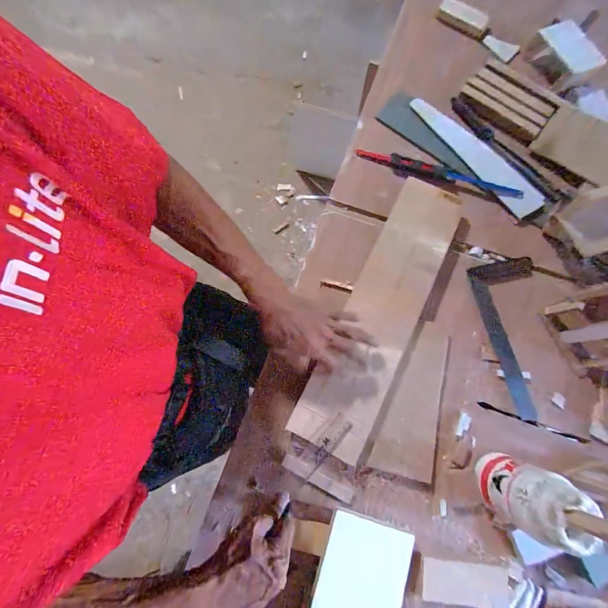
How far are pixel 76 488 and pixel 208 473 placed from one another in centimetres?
102.9

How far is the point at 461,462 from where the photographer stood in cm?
45.2

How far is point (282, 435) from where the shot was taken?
0.446 m

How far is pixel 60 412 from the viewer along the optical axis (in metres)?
0.270

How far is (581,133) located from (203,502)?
1477 mm

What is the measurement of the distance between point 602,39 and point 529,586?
3.673ft

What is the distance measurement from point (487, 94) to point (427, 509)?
744 millimetres

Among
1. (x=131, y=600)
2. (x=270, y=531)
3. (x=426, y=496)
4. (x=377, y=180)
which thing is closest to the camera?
(x=131, y=600)

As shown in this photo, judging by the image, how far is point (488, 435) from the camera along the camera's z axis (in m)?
0.466

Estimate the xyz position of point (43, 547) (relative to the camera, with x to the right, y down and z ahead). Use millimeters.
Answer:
(-198, 185, 229)

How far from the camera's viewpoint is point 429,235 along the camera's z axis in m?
0.498

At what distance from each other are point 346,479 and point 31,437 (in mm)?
379

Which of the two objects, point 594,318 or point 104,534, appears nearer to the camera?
point 104,534

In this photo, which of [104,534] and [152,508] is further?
[152,508]

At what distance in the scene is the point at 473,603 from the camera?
41.2cm

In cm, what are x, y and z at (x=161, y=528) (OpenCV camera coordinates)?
(-49.5, 78.1, 105.1)

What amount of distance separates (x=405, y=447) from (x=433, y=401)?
0.082 metres

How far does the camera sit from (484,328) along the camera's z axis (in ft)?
1.662

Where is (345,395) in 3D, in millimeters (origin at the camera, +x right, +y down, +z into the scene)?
(60, 132, 435)

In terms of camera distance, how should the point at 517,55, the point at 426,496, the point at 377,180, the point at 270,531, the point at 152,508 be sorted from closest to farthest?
the point at 270,531 → the point at 426,496 → the point at 377,180 → the point at 517,55 → the point at 152,508

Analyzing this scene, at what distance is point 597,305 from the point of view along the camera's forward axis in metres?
0.458

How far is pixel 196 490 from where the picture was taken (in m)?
1.131

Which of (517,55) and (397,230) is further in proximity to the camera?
(517,55)
